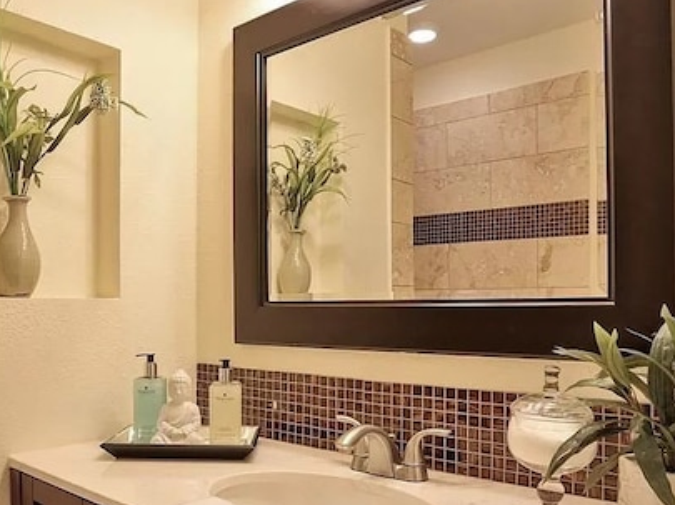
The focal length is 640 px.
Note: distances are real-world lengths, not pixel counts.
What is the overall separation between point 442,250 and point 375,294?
0.60 ft

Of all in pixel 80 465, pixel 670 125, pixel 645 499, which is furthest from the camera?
pixel 80 465

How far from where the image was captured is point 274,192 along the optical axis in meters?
1.59

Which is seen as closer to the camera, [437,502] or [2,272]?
[437,502]

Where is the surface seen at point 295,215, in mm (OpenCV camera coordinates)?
(-103, -87, 1557)

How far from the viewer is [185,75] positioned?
1.76 m

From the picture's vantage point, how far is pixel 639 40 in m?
1.08

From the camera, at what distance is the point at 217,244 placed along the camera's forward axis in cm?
171

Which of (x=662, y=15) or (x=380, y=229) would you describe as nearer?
(x=662, y=15)

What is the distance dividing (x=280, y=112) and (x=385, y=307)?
1.89 ft

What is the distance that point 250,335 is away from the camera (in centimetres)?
158

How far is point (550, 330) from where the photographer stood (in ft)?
3.70

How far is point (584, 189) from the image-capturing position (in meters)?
1.14

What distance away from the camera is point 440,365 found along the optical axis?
4.19 ft

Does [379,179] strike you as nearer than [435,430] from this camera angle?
No

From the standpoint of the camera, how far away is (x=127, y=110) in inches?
62.8

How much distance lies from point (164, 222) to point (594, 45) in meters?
1.06

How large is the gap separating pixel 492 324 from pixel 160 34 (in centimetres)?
115

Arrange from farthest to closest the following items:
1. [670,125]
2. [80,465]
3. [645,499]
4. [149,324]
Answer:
[149,324] > [80,465] > [670,125] > [645,499]

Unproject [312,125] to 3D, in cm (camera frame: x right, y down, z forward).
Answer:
(-6, -30, 154)

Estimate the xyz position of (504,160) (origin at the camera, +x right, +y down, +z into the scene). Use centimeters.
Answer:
(30, -17, 123)

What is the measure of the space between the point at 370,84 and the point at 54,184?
78 centimetres

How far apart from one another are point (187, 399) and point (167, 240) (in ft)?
1.51
